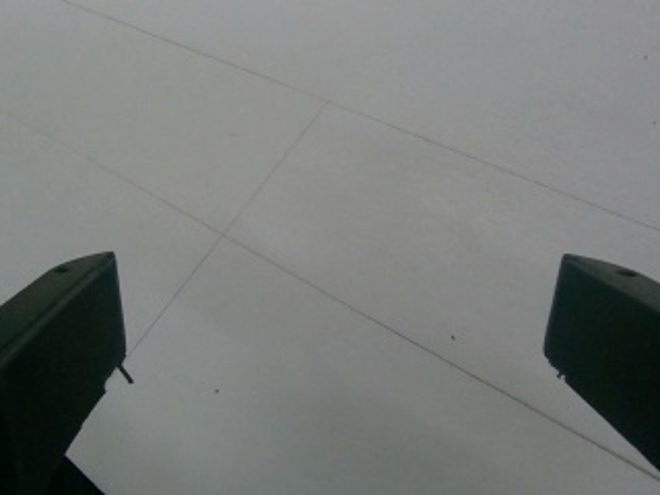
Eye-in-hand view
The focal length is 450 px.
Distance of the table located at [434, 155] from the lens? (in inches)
~8.7 inches
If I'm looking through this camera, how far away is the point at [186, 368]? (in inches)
~7.1 inches
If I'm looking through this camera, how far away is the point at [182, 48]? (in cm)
~26.7 centimeters
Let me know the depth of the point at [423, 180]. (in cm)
~21.4 centimeters
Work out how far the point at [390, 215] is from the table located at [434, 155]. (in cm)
~3.9 centimeters
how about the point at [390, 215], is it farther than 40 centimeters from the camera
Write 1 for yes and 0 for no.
0
